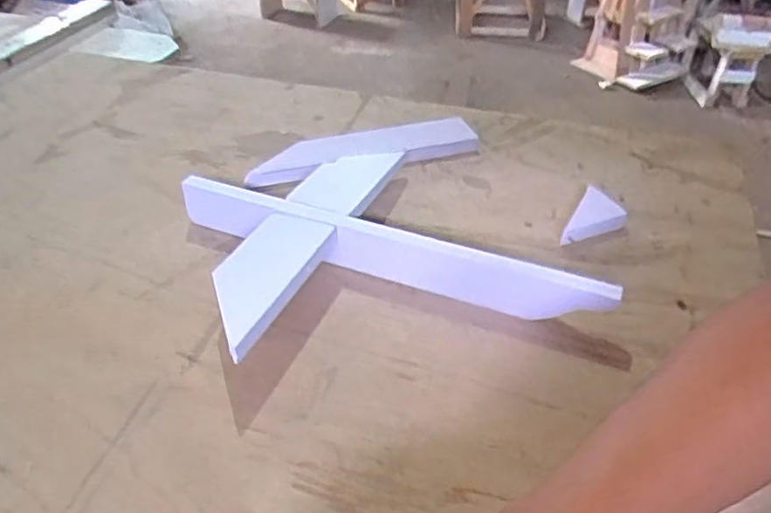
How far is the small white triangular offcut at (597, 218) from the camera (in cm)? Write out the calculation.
Endpoints: (594, 185), (561, 245)
True span ≈ 7.3 cm
Span in pixels = √((594 − 561)² + (245 − 185)²) = 68 px
Focal length ≈ 610 px
Depth = focal length × true span / span in pixels = 610 × 7.3 / 68 = 65.5 cm
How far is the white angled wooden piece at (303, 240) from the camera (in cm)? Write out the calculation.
Endpoints: (402, 151), (231, 358)
True span ≈ 26.9 cm
Span in pixels = √((402 − 231)² + (358 − 151)²) = 268 px
Depth = focal length × true span / span in pixels = 610 × 26.9 / 268 = 61.2 cm
